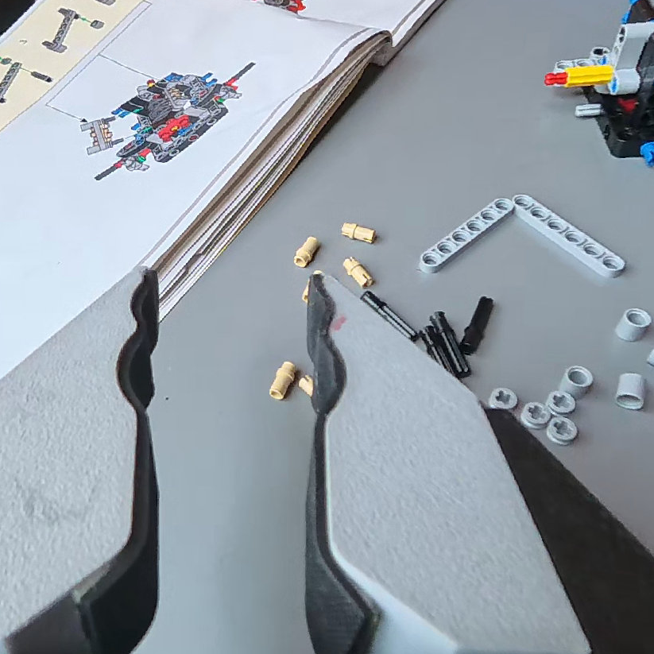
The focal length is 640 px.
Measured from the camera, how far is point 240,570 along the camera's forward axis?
17.1cm

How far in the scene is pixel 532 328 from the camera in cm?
22.3

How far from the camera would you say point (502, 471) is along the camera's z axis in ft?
0.285

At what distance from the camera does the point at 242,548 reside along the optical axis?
0.572 ft

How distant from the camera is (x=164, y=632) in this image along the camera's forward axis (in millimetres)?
160

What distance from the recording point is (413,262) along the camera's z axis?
0.793 feet

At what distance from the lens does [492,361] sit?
0.215 metres

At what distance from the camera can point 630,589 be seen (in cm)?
7.4

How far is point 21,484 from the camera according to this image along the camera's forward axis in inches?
2.97
